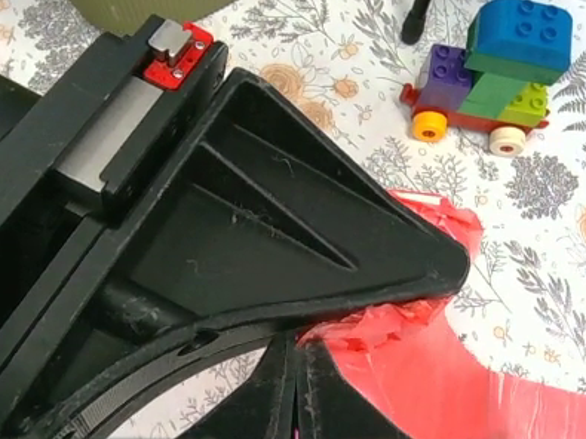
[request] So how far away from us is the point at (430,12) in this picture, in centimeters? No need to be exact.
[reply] 53 centimeters.
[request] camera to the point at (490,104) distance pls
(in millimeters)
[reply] 443 millimeters.
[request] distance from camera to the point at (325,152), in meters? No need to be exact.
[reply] 0.15 meters.
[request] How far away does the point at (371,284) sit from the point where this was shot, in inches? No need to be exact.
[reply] 6 inches.
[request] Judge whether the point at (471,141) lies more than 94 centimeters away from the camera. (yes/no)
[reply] No.
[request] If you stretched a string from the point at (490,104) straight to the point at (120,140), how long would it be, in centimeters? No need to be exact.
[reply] 38 centimeters.
